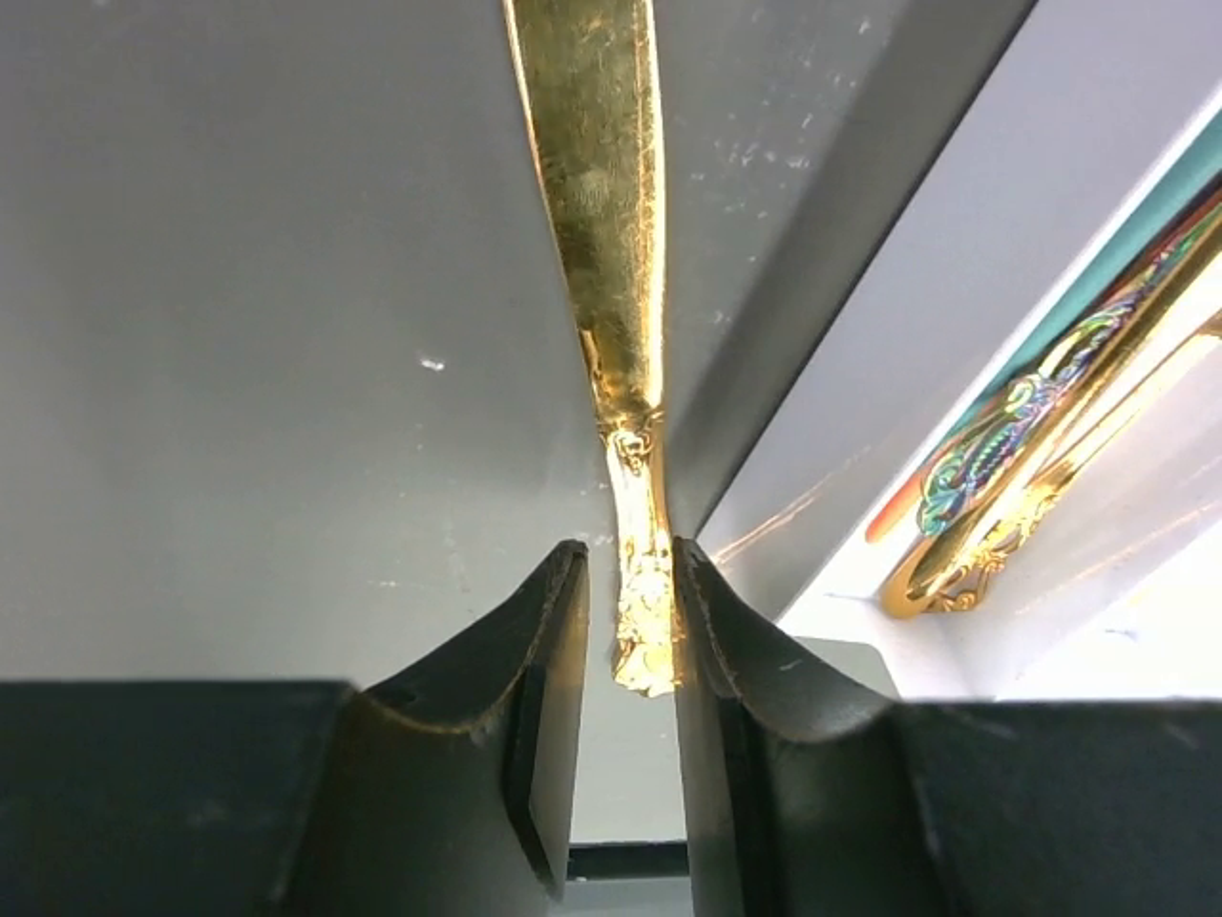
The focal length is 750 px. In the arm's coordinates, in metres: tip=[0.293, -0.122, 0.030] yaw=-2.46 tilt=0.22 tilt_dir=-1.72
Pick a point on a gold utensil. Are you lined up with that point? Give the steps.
Gold utensil: at (583, 52)
Going straight down, the gripper lands at: (615, 506)
Error right in the image ≈ -0.002 m
Error up in the image ≈ 0.088 m
Image right, in the arm's axes = (cos(yaw), sin(yaw)) = (cos(-2.46), sin(-2.46)) = (-0.777, -0.630)
Image up, in the arm's axes = (-sin(yaw), cos(yaw)) = (0.630, -0.777)
Move = error right · image right + error up · image up = -0.002 · (-0.777, -0.630) + 0.088 · (0.630, -0.777) = (0.057, -0.067) m
New position = tip + move = (0.293, -0.122) + (0.057, -0.067) = (0.350, -0.189) m
Length of the move = √(0.057² + (-0.067)²) = 0.088 m
Lined up (within 0.02 m)? 0.088 ≥ 0.02, so no
